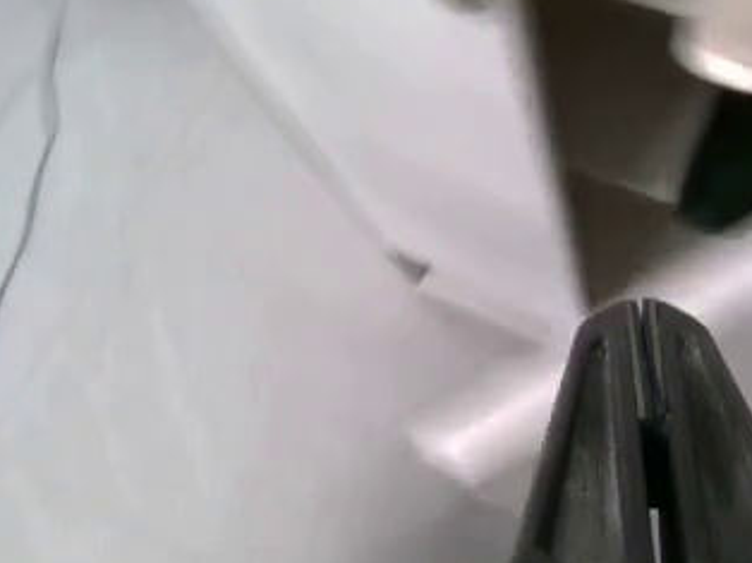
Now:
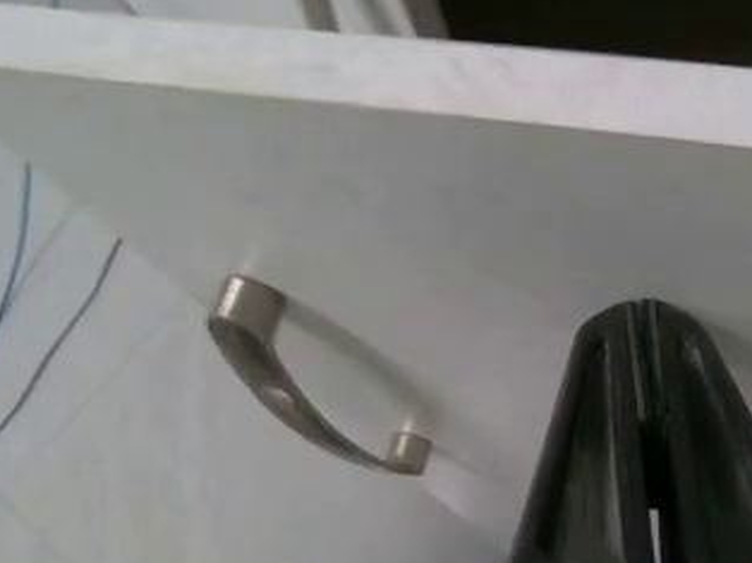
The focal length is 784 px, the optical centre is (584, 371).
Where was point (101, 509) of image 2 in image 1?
[94, 440]
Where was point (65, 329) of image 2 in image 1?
[8, 279]
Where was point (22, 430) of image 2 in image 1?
out of view
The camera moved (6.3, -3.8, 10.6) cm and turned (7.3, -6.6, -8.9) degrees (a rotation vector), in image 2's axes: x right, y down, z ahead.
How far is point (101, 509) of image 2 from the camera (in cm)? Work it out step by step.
In image 1: (94, 440)
Lens distortion: small
Corrected for the turn = (94, 440) rotated by (-7.3, 6.6, 8.9) degrees = (194, 468)
Disparity in x = 194 - 101 = 93 px
Pixels from centre = 194 - 584 = -390 px
Depth = (focal length * move right - pixels from centre * move ahead) / disparity = (784 * 6.3 - (-390) * 10.6) / 93 = (4939.2 - (-4134)) / 93 = 9073.2 / 93 = 97.6 cm
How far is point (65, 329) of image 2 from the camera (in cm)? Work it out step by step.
In image 1: (8, 279)
Lens distortion: small
Corrected for the turn = (8, 279) rotated by (-7.3, 6.6, 8.9) degrees = (154, 308)
Disparity in x = 154 - 65 = 89 px
Pixels from centre = 154 - 584 = -430 px
Depth = (focal length * move right - pixels from centre * move ahead) / disparity = (784 * 6.3 - (-430) * 10.6) / 89 = (4939.2 - (-4558)) / 89 = 9497.2 / 89 = 106.7 cm
